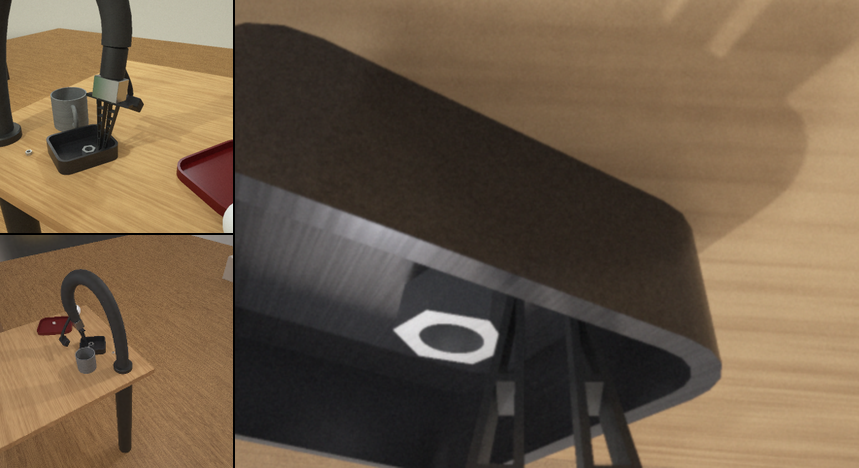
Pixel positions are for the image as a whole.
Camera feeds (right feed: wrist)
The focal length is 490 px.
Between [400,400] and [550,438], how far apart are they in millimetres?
68

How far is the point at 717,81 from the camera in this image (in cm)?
8.3

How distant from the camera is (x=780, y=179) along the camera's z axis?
3.99 inches

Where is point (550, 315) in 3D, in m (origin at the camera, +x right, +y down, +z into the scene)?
(0.001, 0.023, 0.142)

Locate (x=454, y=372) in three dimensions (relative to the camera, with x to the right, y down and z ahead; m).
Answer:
(-0.033, 0.049, 0.177)

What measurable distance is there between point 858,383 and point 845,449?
7.7cm

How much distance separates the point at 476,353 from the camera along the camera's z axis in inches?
5.15

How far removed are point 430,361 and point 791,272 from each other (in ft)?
0.377

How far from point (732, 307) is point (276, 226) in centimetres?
12.0

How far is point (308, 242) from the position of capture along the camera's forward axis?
0.117 meters

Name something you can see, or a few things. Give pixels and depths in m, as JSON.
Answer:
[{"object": "nut", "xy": [449, 307], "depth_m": 0.116}, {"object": "tray", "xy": [326, 304], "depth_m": 0.141}]

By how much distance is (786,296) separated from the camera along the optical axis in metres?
0.136

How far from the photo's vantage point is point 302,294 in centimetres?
13.7

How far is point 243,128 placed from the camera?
0.061 m

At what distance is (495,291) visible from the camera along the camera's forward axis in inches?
4.89
